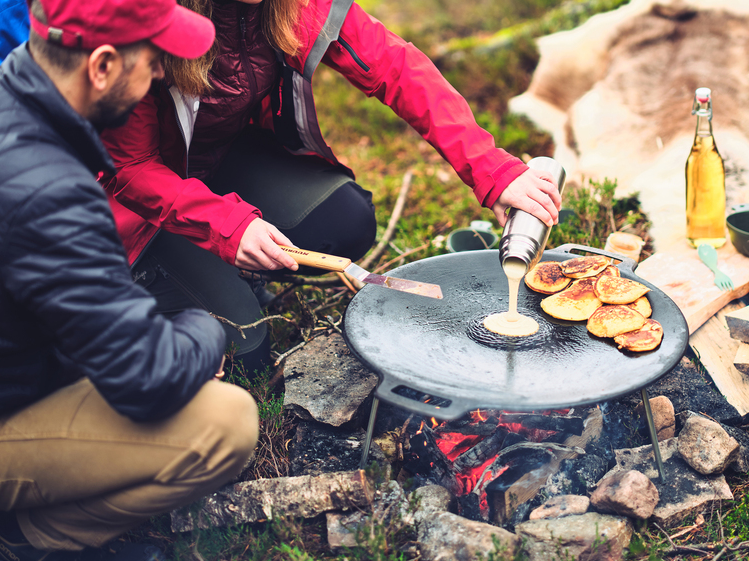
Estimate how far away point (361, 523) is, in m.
2.475
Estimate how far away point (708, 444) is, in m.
2.670
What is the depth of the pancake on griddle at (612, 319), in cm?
262.1
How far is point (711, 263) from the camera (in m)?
3.396
